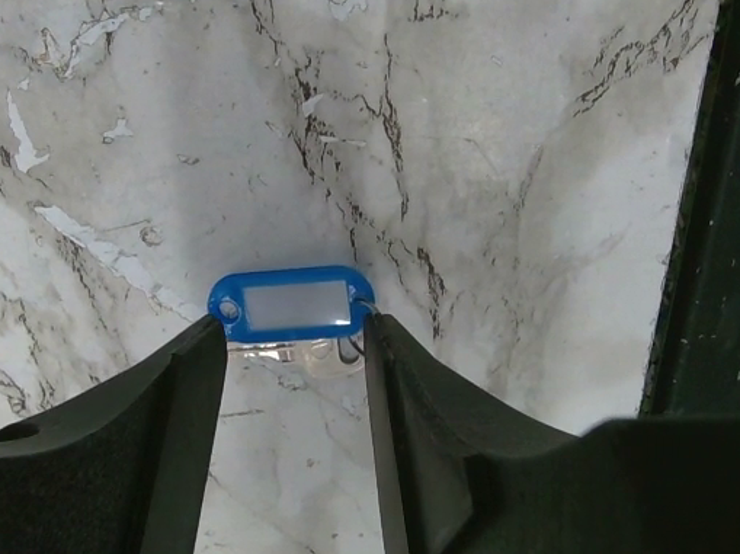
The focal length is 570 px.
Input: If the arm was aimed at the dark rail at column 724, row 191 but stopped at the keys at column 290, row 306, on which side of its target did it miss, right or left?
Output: left
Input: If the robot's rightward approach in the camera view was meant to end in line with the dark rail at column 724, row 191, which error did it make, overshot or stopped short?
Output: stopped short
